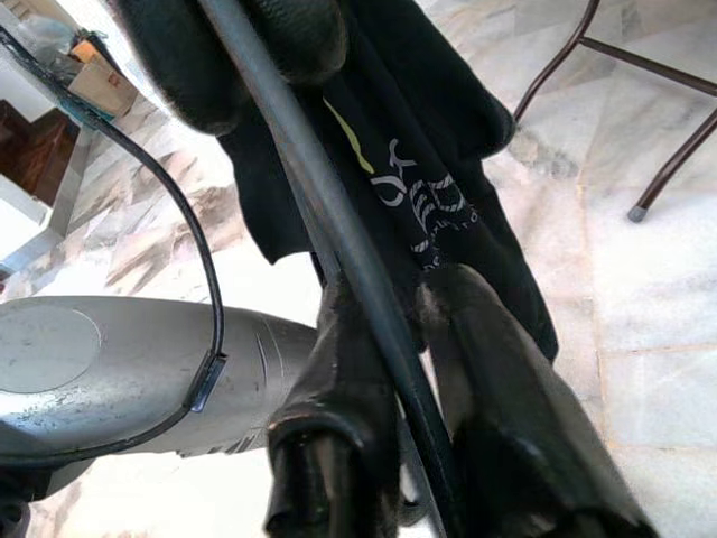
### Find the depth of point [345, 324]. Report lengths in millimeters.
approx. 72 millimeters

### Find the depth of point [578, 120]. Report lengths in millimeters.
approx. 1014 millimeters

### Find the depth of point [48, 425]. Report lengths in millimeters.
approx. 199 millimeters

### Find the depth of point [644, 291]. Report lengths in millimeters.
approx. 755 millimeters

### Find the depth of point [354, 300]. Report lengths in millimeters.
approx. 77 millimeters

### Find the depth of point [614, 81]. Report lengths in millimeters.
approx. 1024 millimeters

